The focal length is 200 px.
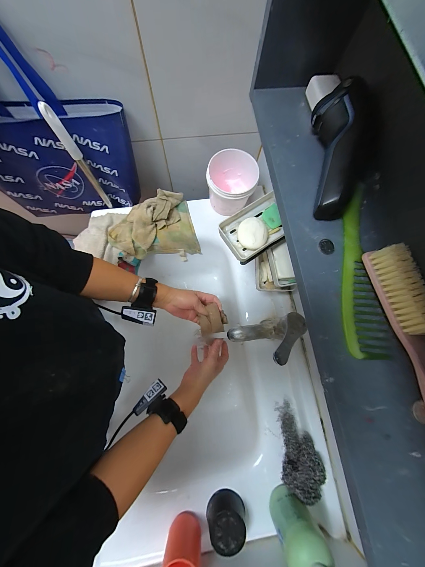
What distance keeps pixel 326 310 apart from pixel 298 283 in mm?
40

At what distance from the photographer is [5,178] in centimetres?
44.3

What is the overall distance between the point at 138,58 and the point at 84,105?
0.141 meters

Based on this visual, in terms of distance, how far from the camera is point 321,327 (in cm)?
20.7

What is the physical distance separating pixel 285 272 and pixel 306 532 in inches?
16.99

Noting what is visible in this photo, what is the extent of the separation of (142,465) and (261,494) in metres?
0.312

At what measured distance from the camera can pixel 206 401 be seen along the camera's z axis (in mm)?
565

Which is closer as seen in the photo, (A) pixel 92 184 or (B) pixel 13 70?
(B) pixel 13 70

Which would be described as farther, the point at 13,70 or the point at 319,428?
the point at 319,428

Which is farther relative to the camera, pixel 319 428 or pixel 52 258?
pixel 319 428

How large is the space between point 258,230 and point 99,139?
381 millimetres

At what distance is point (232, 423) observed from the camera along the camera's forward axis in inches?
20.14

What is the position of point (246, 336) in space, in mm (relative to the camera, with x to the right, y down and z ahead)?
(69, 106, 400)

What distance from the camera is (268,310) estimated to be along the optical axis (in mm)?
540

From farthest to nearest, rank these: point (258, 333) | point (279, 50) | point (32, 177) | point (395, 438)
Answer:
point (32, 177) > point (258, 333) > point (279, 50) > point (395, 438)

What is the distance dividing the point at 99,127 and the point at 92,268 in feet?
0.923

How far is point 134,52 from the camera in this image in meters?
0.334

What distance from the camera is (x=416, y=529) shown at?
16.8cm

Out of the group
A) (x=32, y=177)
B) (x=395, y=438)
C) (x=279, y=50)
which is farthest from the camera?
(x=32, y=177)

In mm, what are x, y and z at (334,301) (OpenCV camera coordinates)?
(130, 19, 212)

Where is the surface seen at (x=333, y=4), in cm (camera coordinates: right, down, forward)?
(13.2, -30.5, 21.9)

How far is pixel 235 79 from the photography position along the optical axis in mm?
424

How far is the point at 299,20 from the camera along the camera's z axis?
0.229 metres
